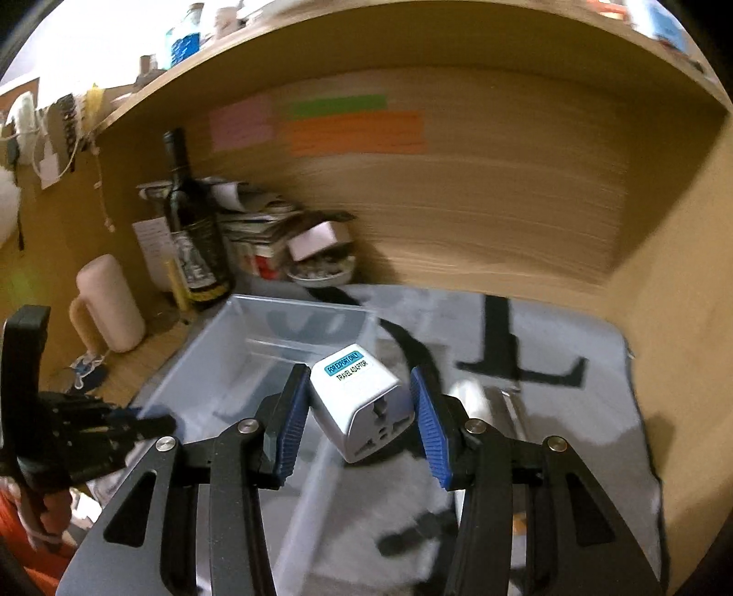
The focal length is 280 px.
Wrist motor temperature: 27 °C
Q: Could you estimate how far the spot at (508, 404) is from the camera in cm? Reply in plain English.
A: The depth is 23.7cm.
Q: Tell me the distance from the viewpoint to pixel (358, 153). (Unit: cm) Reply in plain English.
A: Estimated at 36.8cm.
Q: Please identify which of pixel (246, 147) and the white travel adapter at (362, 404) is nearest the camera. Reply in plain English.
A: Looks like the white travel adapter at (362, 404).
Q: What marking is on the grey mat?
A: Large black lettering
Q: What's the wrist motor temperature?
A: 27 °C
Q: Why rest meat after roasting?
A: Resting lets the juices redistribute so the meat stays moist when cut.
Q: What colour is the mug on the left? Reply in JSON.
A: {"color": "pink"}
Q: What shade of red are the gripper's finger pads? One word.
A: Blue
